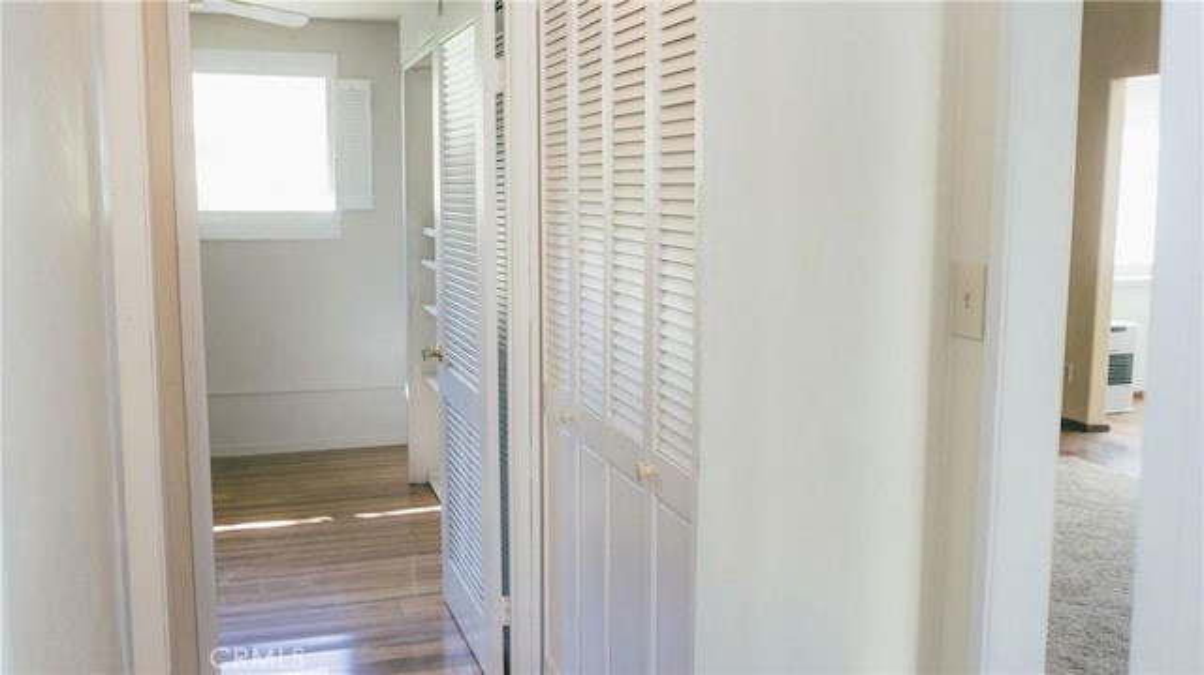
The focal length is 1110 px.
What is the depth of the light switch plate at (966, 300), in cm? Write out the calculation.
Opposite edges: (969, 261), (967, 339)
Physical span: about 12.5 cm
Apparent span = sqrt((969 - 967)^2 + (339 - 261)^2) = 78 px
Depth = focal length * physical span / apparent span = 1110 * 12.5 / 78 = 177.9 cm
